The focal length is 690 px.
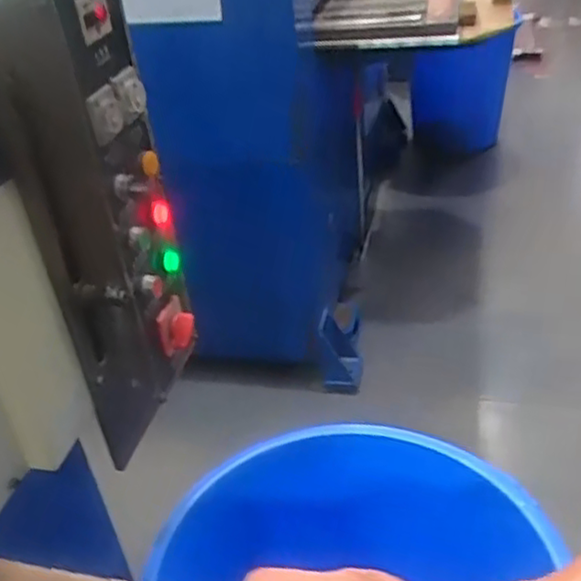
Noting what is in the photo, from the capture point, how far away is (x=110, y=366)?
2.365ft

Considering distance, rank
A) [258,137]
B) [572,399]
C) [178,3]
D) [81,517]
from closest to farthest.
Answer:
[81,517], [178,3], [258,137], [572,399]

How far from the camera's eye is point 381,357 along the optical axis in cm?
195.2

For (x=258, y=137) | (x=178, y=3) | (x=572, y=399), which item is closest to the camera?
(x=178, y=3)

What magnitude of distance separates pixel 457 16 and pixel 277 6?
372 mm

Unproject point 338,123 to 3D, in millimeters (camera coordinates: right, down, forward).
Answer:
(154, -536, 2230)

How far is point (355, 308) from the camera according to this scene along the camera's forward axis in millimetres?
2124

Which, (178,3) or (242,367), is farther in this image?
(242,367)

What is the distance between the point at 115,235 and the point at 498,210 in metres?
1.949

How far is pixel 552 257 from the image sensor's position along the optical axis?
2.076m

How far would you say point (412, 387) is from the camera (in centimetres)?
194.6

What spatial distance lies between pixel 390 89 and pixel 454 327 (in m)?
1.252

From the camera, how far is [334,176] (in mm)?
2148

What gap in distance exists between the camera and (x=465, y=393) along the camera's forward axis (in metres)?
1.949

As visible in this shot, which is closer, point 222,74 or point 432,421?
point 222,74

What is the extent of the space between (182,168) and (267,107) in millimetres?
259

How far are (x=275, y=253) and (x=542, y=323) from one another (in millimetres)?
823

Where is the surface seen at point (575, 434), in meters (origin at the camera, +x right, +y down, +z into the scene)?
(0.753, 0.383, 1.854)

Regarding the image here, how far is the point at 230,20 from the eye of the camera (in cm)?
148.5

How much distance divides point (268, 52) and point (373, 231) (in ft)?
3.262

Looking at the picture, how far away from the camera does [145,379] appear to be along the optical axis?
0.801 m

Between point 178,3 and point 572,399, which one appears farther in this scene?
point 572,399

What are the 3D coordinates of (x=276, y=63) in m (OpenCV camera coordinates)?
(-0.034, -0.532, 1.627)
